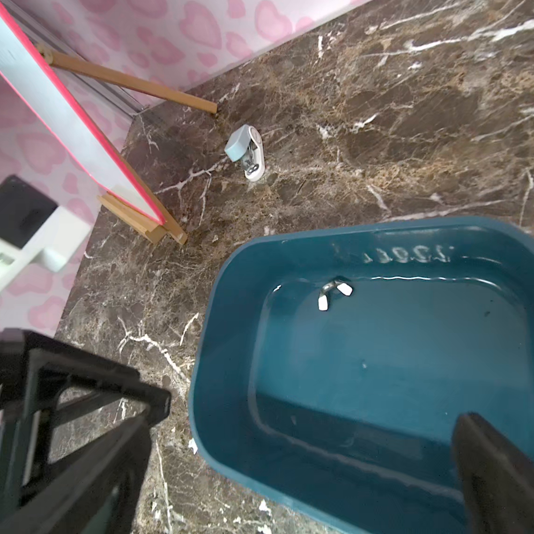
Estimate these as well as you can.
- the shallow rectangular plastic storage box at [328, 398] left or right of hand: right
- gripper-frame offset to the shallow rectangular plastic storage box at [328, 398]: 26 mm to the right, 123 mm down and 119 mm forward
